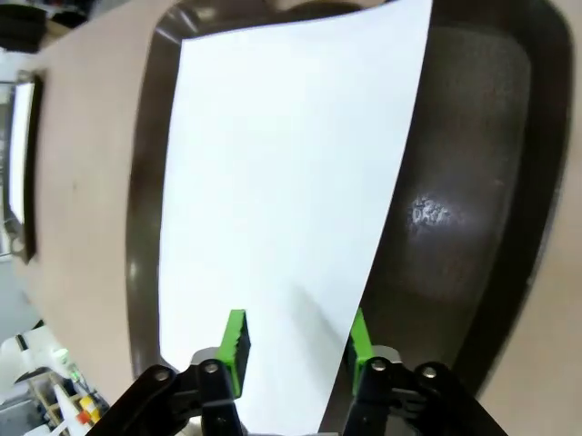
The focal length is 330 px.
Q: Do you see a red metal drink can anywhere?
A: nope
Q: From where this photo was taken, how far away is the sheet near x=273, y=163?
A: roughly 20.0 cm
